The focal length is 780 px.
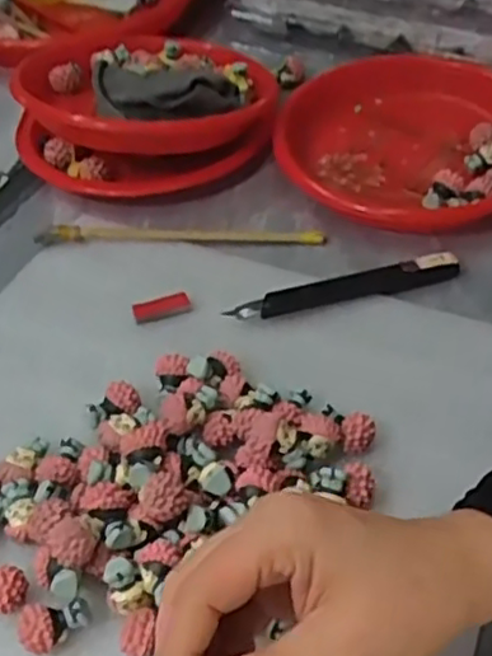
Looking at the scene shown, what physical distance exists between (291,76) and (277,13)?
74 mm

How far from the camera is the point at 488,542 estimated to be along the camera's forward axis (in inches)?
10.28

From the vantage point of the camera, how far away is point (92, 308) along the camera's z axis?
1.518 ft

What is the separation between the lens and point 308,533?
0.243m

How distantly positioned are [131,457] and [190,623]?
131 millimetres

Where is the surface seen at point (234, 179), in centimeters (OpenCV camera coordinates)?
(-0.8, -10.0, 53.7)

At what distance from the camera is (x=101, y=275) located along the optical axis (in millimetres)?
478

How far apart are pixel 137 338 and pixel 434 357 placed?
0.544 ft

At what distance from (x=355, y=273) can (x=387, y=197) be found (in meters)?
0.083

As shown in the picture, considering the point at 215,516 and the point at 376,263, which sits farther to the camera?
the point at 376,263

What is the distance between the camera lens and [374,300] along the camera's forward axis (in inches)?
17.70

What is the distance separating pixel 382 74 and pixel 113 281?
26.2cm

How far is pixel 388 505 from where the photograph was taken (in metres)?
0.364

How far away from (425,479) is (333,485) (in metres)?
0.058

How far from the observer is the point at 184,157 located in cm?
52.1

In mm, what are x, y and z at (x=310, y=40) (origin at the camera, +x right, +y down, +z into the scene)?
(53, -234, 654)

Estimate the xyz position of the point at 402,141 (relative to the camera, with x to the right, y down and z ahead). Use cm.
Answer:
(11.1, -13.2, 56.6)

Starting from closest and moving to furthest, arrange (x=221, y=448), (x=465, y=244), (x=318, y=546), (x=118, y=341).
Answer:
(x=318, y=546), (x=221, y=448), (x=118, y=341), (x=465, y=244)

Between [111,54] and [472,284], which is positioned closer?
[472,284]

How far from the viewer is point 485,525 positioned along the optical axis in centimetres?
26.9

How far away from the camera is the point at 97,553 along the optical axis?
0.331 meters

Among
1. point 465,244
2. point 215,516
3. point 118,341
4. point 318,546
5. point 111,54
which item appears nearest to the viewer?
point 318,546
